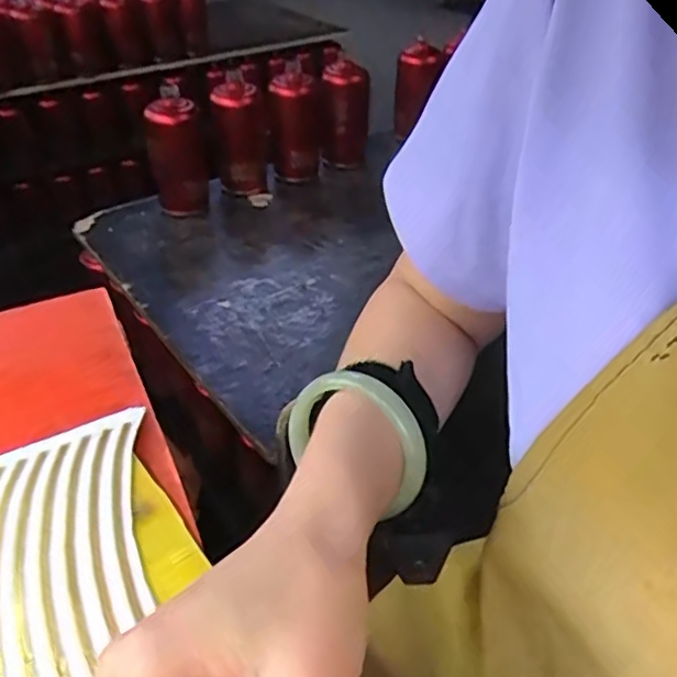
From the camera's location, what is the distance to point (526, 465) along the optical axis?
0.858ft

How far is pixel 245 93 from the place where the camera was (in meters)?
1.067

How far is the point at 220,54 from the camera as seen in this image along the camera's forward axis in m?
2.267

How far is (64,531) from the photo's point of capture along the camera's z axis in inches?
14.72

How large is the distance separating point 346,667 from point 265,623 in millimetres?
28

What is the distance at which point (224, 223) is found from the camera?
1.088m

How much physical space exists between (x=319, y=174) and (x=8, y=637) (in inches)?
40.98

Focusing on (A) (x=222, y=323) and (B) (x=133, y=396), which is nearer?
(B) (x=133, y=396)

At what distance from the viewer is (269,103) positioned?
3.730 feet

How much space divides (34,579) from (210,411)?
0.471 m

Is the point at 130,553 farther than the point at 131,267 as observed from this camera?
No

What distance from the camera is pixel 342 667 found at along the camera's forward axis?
0.201 m

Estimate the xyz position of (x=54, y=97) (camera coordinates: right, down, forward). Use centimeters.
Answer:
(-81.2, -69.0, 188.5)

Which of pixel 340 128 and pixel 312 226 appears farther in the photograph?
pixel 340 128

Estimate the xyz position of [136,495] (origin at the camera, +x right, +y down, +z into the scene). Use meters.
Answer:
(-0.119, 0.092, 0.388)

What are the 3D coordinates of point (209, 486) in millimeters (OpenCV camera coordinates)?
(-144, 164, 733)

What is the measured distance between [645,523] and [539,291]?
96 millimetres

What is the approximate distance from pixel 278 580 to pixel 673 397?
0.440ft

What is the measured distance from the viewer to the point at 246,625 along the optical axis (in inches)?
7.88

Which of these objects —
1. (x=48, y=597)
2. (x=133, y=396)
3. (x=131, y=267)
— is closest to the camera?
(x=48, y=597)

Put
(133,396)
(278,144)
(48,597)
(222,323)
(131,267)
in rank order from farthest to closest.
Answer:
(278,144) → (131,267) → (222,323) → (133,396) → (48,597)

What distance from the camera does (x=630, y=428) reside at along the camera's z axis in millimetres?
204

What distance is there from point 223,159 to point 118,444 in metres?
0.832
